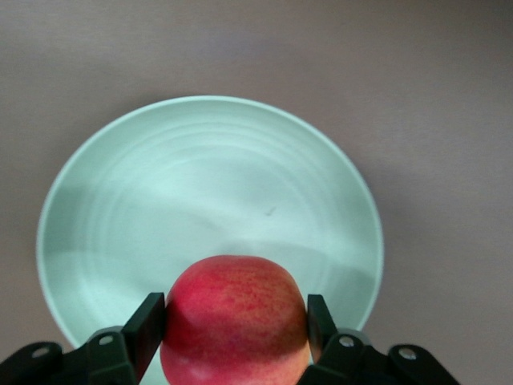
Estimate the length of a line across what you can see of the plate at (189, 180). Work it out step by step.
Actual size ≈ 21.1 cm
Opposite edges: (39, 227), (374, 206)
Size in the image = √((374 − 39)² + (227 − 206)²) = 336 px
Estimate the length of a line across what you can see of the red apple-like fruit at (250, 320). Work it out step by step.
Actual size ≈ 6.3 cm
Opposite edges: (167, 320), (306, 320)
Size in the image = 306 − 167 = 139 px
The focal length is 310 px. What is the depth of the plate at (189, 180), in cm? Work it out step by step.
Depth = focal length × actual size ÷ size in the image = 310 × 21.1 ÷ 336 = 19.5 cm
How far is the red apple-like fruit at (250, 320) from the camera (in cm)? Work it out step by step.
Depth = focal length × actual size ÷ size in the image = 310 × 6.3 ÷ 139 = 14.1 cm
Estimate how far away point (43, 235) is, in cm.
19.2
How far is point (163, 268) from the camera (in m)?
0.225
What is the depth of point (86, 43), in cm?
19.2
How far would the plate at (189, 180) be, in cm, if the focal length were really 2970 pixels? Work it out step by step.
Depth = focal length × actual size ÷ size in the image = 2970 × 21.1 ÷ 336 = 186.5 cm
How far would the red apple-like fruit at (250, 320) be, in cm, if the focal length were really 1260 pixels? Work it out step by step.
Depth = focal length × actual size ÷ size in the image = 1260 × 6.3 ÷ 139 = 57.1 cm
